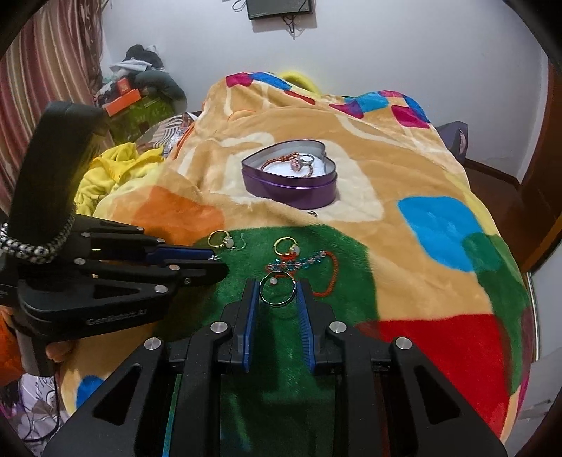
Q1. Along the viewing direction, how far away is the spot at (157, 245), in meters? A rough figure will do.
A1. 0.15m

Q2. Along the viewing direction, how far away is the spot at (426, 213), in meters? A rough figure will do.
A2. 0.18m

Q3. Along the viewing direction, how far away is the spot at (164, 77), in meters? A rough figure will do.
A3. 1.21m

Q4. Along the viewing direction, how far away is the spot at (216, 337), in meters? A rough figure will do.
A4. 0.07m

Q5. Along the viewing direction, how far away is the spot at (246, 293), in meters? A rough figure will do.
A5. 0.11m

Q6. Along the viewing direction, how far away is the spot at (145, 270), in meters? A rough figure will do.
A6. 0.11m

